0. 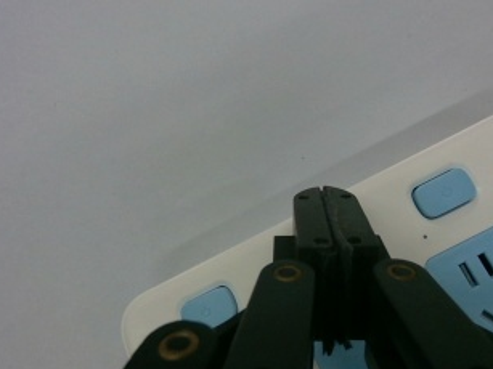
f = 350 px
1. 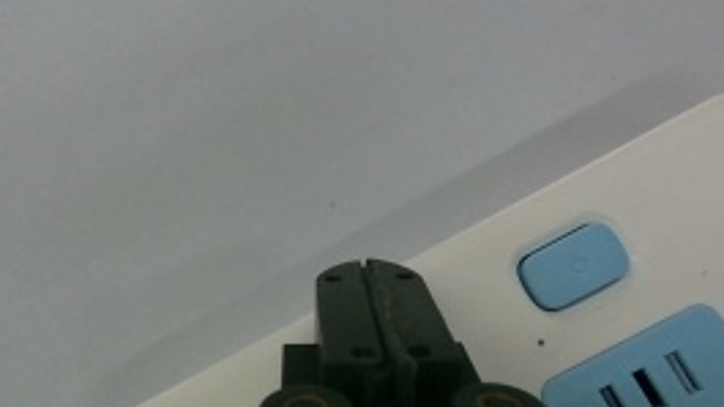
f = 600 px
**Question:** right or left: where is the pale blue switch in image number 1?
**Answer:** right

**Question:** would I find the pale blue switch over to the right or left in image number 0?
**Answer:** right

